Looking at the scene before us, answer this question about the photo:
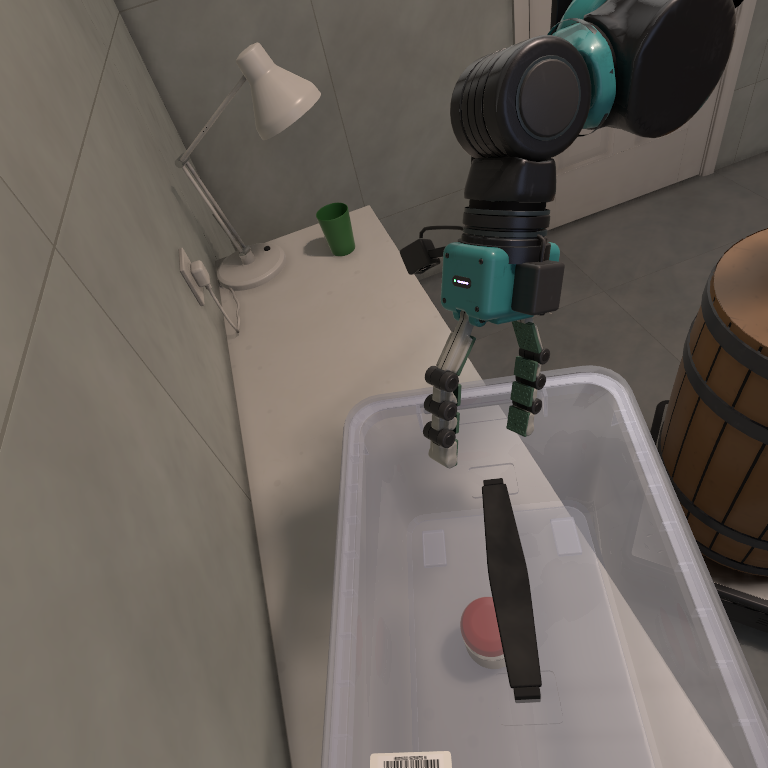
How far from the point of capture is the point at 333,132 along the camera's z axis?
171.0 centimetres

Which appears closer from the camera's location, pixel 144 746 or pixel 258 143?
pixel 144 746

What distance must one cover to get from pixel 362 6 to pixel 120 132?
96.1 centimetres

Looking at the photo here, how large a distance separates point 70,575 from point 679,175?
2.595m

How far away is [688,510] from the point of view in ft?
3.432

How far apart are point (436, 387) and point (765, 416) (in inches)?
24.89

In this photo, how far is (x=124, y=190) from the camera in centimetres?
79.6

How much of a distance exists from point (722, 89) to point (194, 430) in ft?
7.699

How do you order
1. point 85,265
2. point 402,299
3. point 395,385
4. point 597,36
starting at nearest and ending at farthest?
point 597,36 < point 85,265 < point 395,385 < point 402,299

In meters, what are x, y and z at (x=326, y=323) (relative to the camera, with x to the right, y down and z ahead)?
(-0.117, -0.123, 1.081)

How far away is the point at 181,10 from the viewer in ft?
4.567

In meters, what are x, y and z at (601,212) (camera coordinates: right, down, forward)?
(0.921, -0.726, 2.252)

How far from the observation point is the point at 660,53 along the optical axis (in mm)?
342

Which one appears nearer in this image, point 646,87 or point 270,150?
point 646,87

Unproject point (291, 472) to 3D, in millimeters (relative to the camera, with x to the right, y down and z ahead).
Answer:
(-147, 141, 848)

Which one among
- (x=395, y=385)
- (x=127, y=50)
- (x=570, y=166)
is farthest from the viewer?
(x=570, y=166)

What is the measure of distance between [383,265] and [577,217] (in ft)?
4.610

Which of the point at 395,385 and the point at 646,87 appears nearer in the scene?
the point at 646,87

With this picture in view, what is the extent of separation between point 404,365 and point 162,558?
0.566 meters

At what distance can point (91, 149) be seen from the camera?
2.345ft

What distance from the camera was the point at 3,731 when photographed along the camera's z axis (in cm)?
25.2

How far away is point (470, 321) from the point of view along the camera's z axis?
399 millimetres

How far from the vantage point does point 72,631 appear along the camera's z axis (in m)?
0.325
